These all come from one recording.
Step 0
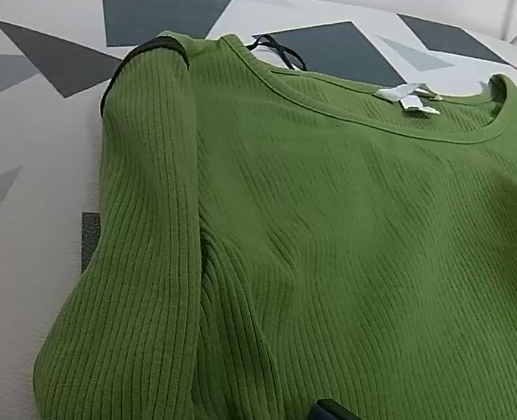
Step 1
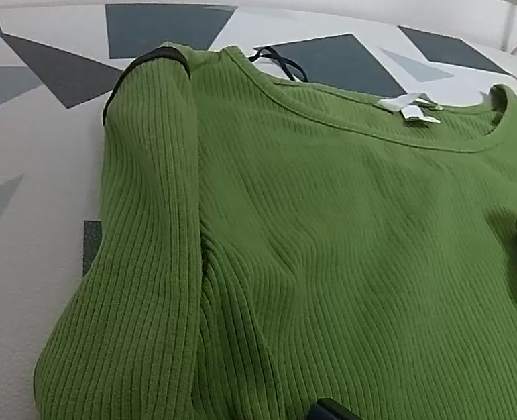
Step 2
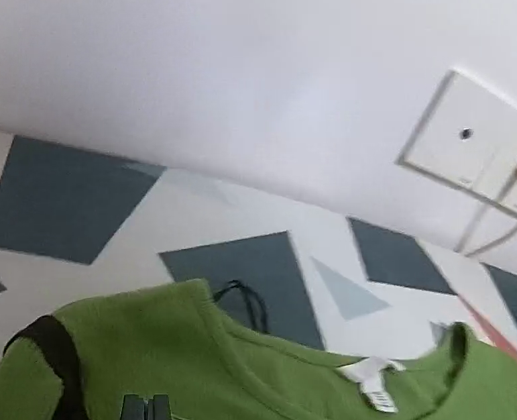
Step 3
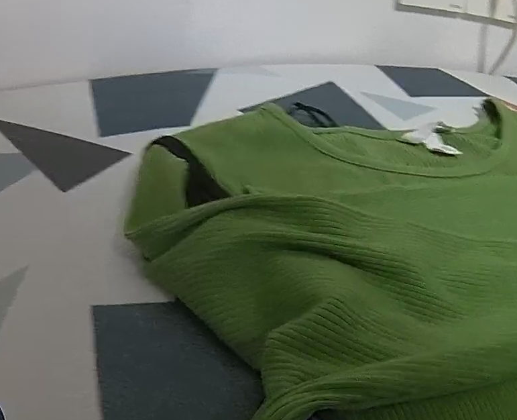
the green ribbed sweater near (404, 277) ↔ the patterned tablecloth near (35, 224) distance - 18.6 centimeters
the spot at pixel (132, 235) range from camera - 22.5 centimeters
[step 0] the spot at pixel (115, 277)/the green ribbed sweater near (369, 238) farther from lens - the green ribbed sweater near (369, 238)
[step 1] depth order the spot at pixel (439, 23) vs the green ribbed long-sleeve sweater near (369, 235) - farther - the spot at pixel (439, 23)
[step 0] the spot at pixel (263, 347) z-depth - 14.5 centimeters
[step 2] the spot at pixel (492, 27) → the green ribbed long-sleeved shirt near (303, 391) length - 30.9 centimeters
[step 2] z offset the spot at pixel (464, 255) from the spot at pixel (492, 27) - 13.4 centimeters
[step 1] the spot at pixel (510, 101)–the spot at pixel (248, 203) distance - 26.0 centimeters
